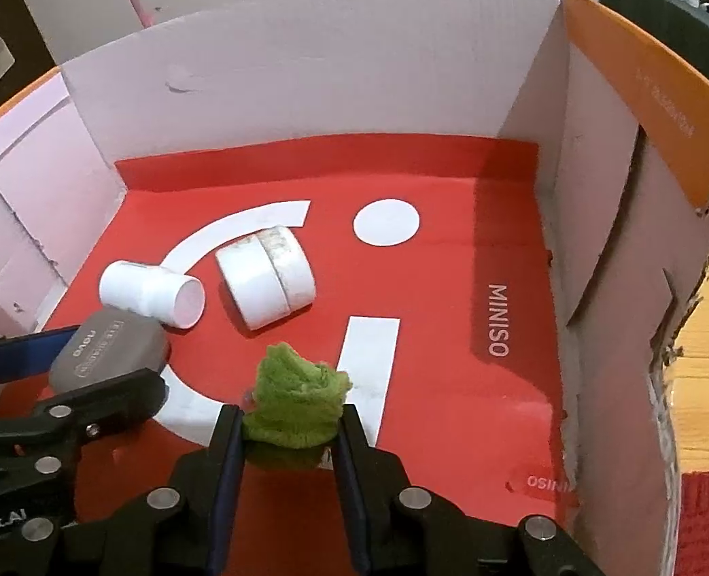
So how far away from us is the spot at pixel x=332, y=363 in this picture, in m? Looks like 0.159 m.
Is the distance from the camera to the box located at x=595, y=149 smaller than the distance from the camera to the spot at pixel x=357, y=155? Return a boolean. true
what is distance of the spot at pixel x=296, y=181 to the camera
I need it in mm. 232 mm or so.
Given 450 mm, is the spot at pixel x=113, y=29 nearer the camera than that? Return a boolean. false
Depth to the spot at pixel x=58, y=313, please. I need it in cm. Looks like 19.6 cm.
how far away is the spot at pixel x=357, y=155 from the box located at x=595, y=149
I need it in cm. Approximately 12.3 cm.
